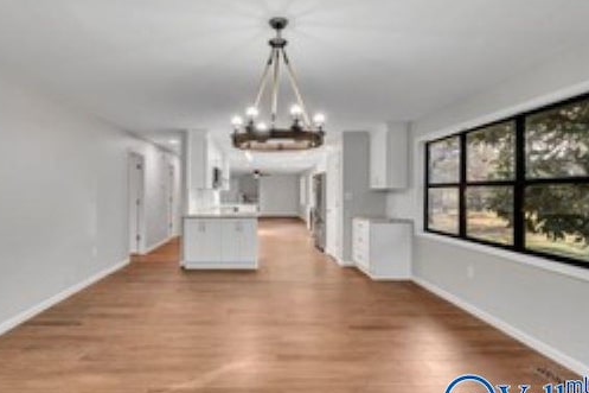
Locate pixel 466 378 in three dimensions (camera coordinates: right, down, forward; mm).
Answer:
(1195, 1271, 2761)

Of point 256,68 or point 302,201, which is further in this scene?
point 302,201

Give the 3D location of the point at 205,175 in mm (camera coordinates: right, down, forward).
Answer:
(-1520, -362, 6358)

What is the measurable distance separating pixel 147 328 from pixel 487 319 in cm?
332

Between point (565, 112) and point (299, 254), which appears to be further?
point (299, 254)

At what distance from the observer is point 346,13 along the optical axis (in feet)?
7.75

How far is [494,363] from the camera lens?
118 inches

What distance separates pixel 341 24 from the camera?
250 centimetres

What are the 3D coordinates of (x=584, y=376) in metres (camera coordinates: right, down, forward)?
(2.01, 1.25, 2.80)

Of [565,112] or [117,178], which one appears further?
[117,178]

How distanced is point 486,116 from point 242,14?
2.90 meters

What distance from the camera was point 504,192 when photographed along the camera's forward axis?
398 centimetres

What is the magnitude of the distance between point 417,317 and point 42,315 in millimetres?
3880

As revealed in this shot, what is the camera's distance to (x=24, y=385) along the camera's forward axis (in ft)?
7.92

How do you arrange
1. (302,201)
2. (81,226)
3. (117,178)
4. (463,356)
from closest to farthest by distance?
(463,356) → (81,226) → (117,178) → (302,201)

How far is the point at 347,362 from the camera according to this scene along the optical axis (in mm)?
2933

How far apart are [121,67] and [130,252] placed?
16.4ft

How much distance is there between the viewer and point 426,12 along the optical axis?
2.38 metres

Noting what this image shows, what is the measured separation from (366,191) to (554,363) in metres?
4.02

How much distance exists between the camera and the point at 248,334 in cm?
344

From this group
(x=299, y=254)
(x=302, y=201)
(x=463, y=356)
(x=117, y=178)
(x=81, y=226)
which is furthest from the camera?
(x=302, y=201)

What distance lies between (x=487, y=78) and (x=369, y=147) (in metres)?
3.01

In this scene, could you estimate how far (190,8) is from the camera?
224 cm
